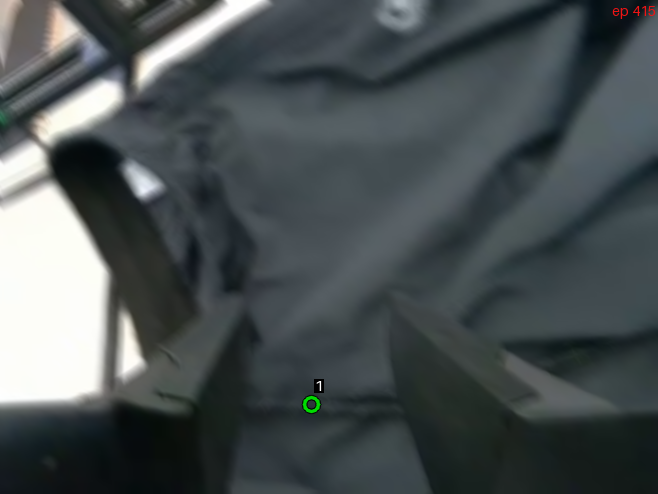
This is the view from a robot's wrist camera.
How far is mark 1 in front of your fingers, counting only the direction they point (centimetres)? 8.5
